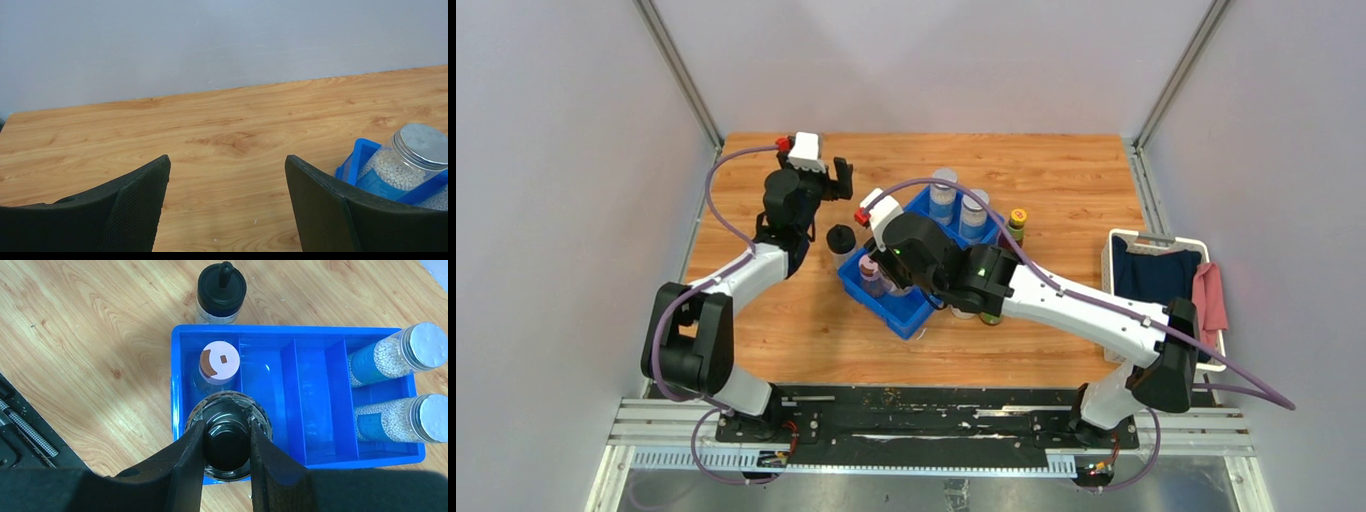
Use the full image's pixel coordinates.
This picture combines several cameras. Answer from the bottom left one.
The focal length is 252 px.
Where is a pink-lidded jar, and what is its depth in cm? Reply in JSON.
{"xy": [219, 363], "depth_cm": 29.2}
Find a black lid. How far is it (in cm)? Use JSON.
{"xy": [228, 408], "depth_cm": 14.5}
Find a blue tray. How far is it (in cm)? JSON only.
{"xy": [317, 373], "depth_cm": 43.1}
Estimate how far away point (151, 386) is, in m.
0.39
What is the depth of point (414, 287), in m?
0.50
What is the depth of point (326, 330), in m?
0.35
